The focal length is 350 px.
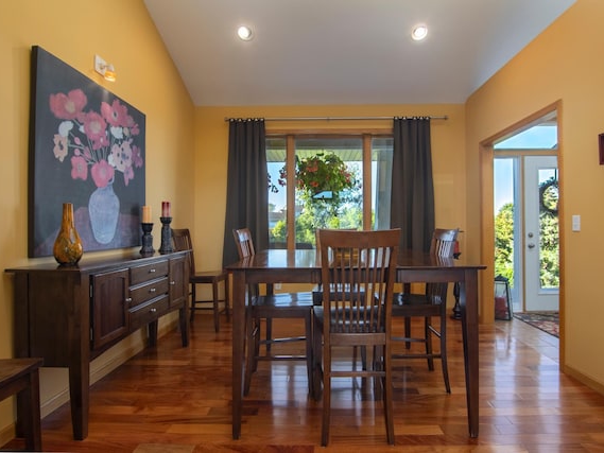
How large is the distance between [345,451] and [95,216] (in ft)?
6.91

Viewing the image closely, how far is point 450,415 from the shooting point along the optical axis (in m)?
2.00

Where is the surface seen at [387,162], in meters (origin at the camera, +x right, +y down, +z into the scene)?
(1.10, -0.82, 4.51)

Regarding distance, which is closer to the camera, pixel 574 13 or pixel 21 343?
pixel 21 343

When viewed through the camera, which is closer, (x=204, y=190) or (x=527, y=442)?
(x=527, y=442)

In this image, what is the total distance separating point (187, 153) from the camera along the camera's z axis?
14.0 ft

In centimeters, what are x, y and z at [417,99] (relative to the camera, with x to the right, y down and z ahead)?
(142, -156, 431)

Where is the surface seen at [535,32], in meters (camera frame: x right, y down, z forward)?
(2.02, -1.68, 3.02)

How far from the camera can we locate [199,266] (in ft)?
14.9

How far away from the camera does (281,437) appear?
71.5 inches

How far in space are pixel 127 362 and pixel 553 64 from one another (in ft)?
13.3

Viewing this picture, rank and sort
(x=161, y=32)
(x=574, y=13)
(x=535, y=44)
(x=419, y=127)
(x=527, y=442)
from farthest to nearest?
(x=419, y=127) > (x=161, y=32) > (x=535, y=44) > (x=574, y=13) > (x=527, y=442)

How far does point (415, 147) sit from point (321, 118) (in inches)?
48.1

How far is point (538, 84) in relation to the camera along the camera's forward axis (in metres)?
2.85

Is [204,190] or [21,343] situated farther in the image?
[204,190]

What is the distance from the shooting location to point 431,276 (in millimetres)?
1885

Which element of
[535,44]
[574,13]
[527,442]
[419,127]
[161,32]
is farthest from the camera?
[419,127]

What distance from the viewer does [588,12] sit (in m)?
2.28

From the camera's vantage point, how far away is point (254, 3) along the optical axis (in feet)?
10.6

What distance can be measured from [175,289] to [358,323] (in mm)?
1762

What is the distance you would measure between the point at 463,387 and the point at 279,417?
4.08 feet

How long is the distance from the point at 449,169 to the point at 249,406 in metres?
3.62

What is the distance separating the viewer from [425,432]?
1.83 m
